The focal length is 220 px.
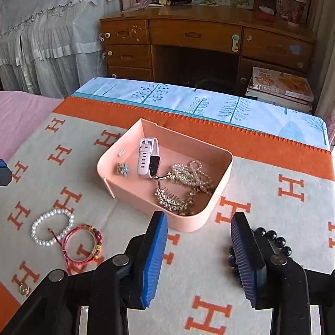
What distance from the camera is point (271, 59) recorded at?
85.9 cm

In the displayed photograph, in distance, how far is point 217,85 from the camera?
1.265m

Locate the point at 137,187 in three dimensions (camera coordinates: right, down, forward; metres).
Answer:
(-0.044, 0.029, 0.326)

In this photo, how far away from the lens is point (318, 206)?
0.269 m

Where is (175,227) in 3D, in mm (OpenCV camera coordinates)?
(8, 74, 267)

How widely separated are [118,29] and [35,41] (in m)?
0.767

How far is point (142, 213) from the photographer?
298mm

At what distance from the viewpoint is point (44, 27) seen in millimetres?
1188

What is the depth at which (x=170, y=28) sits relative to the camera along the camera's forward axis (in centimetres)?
98.1

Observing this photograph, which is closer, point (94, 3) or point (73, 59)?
point (94, 3)

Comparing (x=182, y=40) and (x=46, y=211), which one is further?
(x=182, y=40)

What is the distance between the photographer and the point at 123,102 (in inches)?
19.40

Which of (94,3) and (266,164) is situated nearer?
(266,164)

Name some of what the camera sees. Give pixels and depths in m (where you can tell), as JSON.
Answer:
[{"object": "gold pendant", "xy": [24, 290]}, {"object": "white pearl bracelet", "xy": [36, 231]}, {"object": "wooden desk", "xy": [207, 33], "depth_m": 0.916}, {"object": "white watch", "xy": [148, 159], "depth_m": 0.311}, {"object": "pink tray", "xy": [131, 186]}, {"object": "red bracelet", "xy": [88, 229]}]

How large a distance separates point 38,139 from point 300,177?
0.528 m

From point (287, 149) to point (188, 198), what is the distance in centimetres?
20.3

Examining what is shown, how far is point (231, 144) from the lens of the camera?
1.210ft

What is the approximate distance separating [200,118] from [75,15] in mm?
1260
